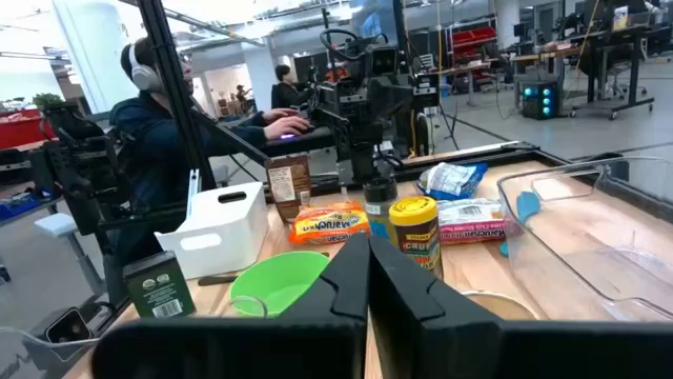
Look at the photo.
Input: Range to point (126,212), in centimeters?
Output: 82.2 cm
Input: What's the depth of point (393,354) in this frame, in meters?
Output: 0.075 m
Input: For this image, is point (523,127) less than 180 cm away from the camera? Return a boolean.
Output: false
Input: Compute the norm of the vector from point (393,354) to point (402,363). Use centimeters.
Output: 0.6 cm
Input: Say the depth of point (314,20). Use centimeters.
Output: 456.5 cm
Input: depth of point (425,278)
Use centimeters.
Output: 7.4 cm
